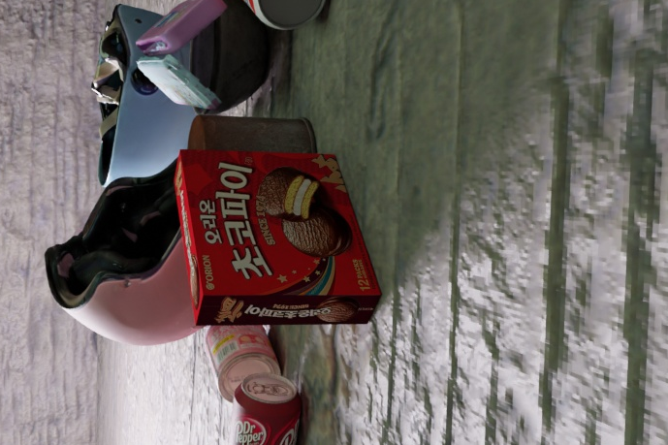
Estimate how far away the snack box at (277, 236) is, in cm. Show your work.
Edge pixels: (182, 236), (363, 238)
True size ≈ 14.3 cm
Size in the image = √((363 - 182)² + (238 - 236)²) = 181 px
Focal length ≈ 890 px
Depth = focal length × true size / size in the image = 890 × 14.3 / 181 = 70.3 cm
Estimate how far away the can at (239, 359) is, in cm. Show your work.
Edge pixels: (212, 326), (233, 402)
True size ≈ 8.1 cm
Size in the image = √((233 - 212)² + (402 - 326)²) = 79 px
Depth = focal length × true size / size in the image = 890 × 8.1 / 79 = 91.3 cm
